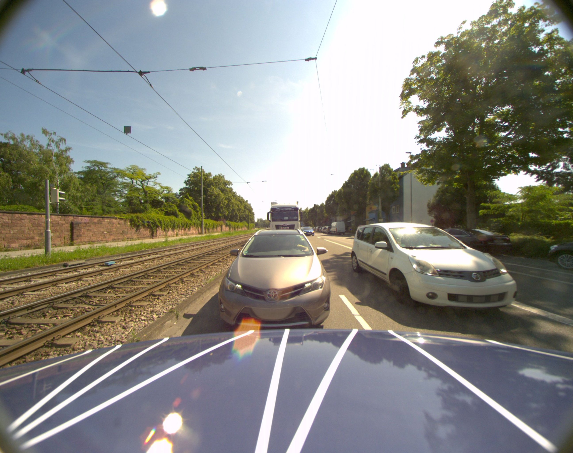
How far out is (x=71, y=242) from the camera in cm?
1345

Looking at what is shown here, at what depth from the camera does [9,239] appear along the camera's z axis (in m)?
10.5

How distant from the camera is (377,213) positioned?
35162 mm

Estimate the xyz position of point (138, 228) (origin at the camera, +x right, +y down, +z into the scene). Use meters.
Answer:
(-14.32, 0.01, 19.29)

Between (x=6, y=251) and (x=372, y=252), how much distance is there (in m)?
17.4

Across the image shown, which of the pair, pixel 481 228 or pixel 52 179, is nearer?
pixel 481 228

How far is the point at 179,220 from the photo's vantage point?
26475 millimetres

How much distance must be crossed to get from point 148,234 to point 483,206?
3107 centimetres

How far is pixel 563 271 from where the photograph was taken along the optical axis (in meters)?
7.10

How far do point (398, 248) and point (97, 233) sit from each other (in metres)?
20.0

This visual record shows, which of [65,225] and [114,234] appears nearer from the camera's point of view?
[65,225]

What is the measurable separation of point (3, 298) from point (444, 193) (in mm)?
27819

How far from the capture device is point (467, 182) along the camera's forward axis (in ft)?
48.8

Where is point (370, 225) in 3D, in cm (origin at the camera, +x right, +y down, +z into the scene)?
(1554, -62, 3775)

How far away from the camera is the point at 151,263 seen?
9.20 m

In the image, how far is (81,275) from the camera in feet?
23.7

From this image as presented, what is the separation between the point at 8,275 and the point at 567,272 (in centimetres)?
1850

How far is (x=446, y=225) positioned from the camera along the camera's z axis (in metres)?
20.7

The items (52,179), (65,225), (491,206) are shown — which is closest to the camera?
(65,225)

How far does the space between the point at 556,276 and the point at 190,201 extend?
35326 mm

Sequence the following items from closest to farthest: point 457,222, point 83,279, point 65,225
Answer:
point 83,279 → point 65,225 → point 457,222

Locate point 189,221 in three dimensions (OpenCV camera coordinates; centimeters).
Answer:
(-1441, -106, 2951)

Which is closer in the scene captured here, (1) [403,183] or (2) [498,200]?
(2) [498,200]
